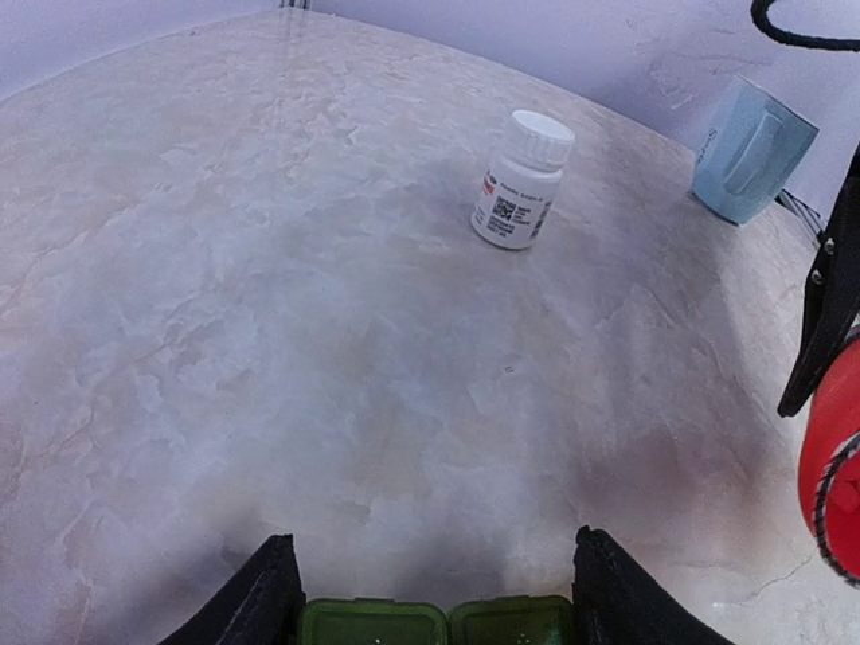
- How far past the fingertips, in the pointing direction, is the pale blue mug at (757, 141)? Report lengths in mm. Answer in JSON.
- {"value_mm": 239}
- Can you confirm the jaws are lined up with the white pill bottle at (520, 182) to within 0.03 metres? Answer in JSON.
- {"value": false}
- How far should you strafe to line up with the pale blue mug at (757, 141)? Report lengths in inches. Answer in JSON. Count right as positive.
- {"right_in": 9.3}
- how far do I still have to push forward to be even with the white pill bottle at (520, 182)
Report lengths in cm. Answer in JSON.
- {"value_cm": 13.6}
